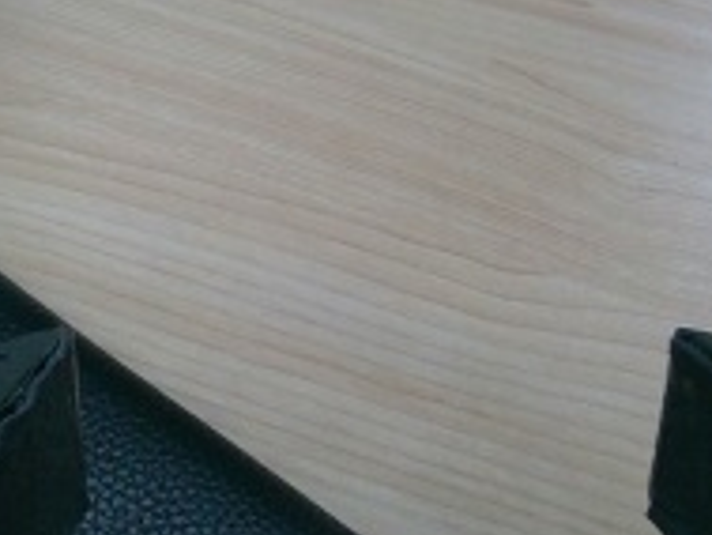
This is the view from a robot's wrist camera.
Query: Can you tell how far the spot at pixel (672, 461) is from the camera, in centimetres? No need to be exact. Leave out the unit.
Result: 10
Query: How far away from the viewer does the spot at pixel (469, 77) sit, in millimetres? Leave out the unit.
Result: 277
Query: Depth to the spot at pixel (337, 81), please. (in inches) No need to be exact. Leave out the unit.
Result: 11
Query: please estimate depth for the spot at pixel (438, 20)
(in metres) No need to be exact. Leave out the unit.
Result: 0.30
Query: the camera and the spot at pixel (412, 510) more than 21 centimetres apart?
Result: No.
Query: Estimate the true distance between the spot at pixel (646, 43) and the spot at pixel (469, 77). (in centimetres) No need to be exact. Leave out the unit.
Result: 8
